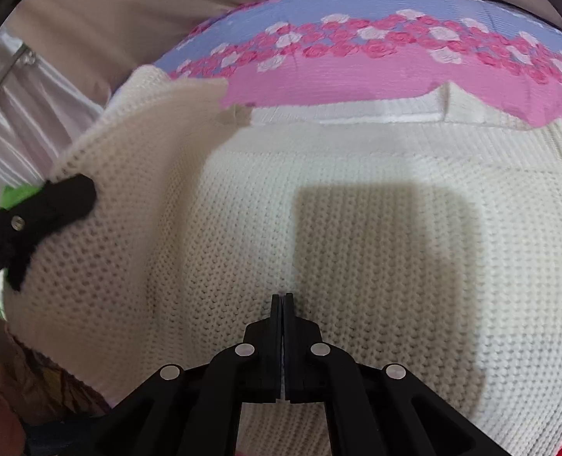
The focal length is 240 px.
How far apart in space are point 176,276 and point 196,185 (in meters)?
0.060

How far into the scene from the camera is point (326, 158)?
0.455 feet

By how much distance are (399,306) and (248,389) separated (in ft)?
0.246

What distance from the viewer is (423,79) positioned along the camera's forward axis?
0.472 feet

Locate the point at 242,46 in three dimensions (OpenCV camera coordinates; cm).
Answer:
(-5.6, -26.0, 26.5)

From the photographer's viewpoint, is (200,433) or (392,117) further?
(392,117)

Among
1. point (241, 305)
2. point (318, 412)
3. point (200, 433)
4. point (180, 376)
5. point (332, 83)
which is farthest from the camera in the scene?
point (332, 83)

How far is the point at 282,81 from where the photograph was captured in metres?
0.203

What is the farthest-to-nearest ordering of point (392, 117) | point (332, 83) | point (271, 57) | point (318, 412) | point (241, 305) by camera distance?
point (271, 57) > point (332, 83) > point (392, 117) > point (241, 305) > point (318, 412)

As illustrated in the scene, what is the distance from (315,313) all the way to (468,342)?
0.078m

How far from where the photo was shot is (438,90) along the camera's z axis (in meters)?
0.135

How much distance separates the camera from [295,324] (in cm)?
9.1

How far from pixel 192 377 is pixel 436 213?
0.428ft

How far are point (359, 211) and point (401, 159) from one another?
44 mm

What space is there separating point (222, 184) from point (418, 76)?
18.2 cm

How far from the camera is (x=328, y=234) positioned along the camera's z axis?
11.9 cm

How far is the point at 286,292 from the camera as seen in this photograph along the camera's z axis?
11.5cm

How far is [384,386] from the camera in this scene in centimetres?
5.7

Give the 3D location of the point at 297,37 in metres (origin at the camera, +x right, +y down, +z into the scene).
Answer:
(0.018, -0.236, 0.224)

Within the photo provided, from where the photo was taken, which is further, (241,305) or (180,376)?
(241,305)

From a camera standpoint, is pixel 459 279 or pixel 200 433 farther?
pixel 459 279

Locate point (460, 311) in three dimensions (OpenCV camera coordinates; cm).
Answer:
(8.3, 3.7, 8.3)

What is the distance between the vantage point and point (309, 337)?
0.085m
